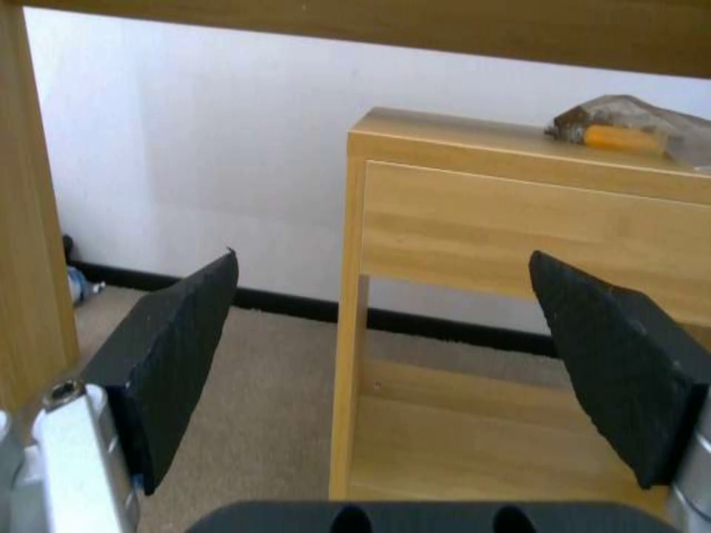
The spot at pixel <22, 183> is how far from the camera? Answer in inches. Somewhere near 26.8in.
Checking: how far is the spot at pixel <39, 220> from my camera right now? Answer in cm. It's about 72.0cm away.
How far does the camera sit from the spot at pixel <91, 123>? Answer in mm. Estimated at 983mm.
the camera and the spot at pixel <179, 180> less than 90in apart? Yes.
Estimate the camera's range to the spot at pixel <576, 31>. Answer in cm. 48.7cm.
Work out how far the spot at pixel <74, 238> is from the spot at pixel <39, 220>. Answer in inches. 17.0in or so.
